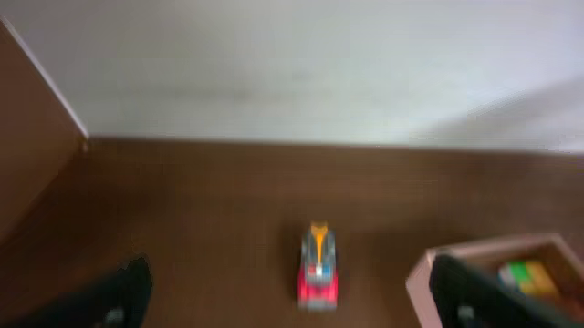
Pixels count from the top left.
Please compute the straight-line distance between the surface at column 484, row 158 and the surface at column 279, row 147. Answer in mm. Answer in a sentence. The 3D distance between the surface at column 484, row 158 and the surface at column 279, row 147 comes to 441 mm.
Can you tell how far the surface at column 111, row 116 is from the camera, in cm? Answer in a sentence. The estimated depth of the surface at column 111, row 116 from the camera is 66.6 cm.
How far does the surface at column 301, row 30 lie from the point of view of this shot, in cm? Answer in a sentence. The range from the camera to the surface at column 301, row 30 is 48.6 cm.
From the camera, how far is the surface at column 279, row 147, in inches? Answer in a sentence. In this image, the depth of the surface at column 279, row 147 is roughly 26.3 in.
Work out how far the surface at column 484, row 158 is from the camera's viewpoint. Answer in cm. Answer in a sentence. The camera is separated from the surface at column 484, row 158 by 62.5 cm.
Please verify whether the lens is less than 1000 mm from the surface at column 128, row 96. yes
